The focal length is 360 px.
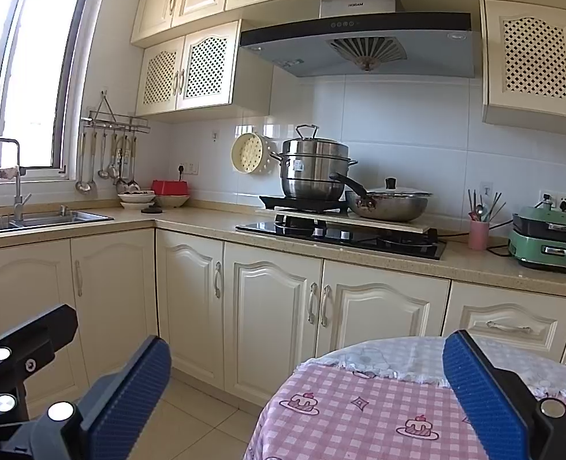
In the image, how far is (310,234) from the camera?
4.384ft

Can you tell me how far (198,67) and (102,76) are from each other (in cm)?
59.2

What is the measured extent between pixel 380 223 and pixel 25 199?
1527 millimetres

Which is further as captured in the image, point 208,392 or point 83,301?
point 208,392

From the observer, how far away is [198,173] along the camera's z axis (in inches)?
84.53

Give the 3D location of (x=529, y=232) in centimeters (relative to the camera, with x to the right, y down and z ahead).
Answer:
(77.4, 0.5, 93.3)

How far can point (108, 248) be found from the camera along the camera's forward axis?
1319 millimetres

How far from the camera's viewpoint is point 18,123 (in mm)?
1447

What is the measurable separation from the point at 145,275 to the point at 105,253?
254 mm

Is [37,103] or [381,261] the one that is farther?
[37,103]

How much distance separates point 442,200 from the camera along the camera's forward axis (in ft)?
4.708

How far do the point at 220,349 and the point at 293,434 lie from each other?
1.104m

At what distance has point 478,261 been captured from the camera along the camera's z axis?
1020mm

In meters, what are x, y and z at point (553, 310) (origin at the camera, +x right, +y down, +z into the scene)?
(0.759, 0.225, 0.775)

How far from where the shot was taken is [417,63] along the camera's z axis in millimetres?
1301

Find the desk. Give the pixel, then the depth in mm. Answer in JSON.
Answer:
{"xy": [397, 459], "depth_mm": 324}

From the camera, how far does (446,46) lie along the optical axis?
3.456 feet
